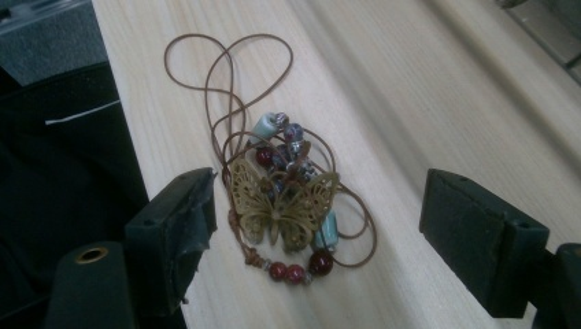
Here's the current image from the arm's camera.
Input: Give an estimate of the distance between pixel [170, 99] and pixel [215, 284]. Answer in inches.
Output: 3.7 inches
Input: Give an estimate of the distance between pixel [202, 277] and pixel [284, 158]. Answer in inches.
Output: 2.4 inches
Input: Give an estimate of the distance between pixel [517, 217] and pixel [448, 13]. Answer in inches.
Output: 5.7 inches
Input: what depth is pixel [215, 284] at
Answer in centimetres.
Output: 12.4 centimetres
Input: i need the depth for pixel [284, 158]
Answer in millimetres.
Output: 124 millimetres
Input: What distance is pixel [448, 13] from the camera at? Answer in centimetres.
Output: 16.5 centimetres
